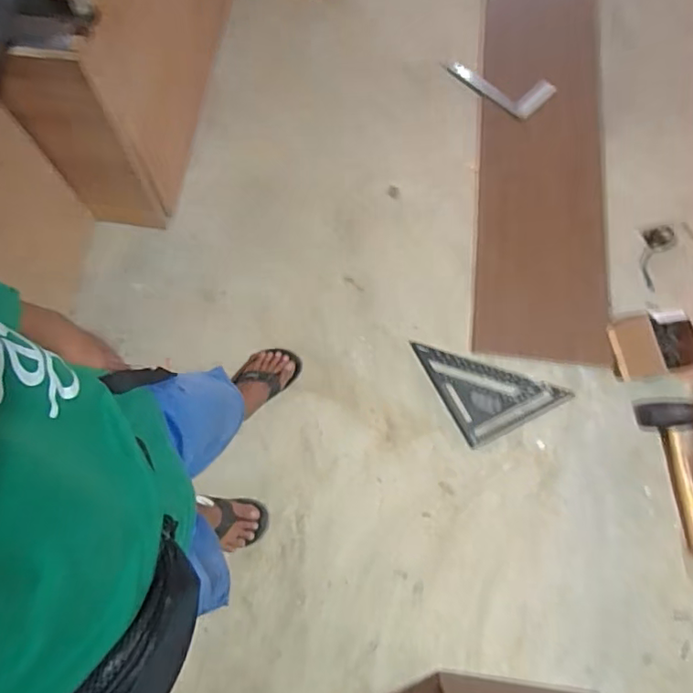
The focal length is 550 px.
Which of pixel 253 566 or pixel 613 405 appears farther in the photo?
pixel 613 405

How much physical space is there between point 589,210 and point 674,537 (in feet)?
2.899

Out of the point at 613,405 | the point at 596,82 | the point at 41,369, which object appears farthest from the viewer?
the point at 596,82

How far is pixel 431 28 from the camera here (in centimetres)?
176.0

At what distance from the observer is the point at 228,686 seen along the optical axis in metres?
1.269

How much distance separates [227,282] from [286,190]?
33.6 centimetres

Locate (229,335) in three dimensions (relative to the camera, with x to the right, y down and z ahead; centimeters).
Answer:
(-32.4, -3.4, 148.4)

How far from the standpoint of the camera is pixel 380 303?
149.5 centimetres

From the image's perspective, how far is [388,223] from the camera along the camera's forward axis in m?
1.561

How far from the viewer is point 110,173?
1264 millimetres

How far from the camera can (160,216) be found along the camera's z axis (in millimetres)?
1474

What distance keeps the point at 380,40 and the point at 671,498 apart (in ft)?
5.111

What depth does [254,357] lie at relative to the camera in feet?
4.576

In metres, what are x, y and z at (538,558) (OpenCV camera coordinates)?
(0.452, 0.500, 1.387)

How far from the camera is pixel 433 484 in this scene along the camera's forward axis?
4.576ft

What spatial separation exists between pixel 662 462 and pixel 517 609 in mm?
512

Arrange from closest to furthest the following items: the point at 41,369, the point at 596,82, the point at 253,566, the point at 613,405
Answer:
1. the point at 41,369
2. the point at 253,566
3. the point at 613,405
4. the point at 596,82

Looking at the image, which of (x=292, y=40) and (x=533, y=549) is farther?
(x=292, y=40)

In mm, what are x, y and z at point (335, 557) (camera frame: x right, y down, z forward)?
(-30, 497, 1341)

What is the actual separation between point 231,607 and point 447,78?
1637mm

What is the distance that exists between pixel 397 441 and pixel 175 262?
0.777 meters

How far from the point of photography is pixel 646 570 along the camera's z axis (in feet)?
4.601
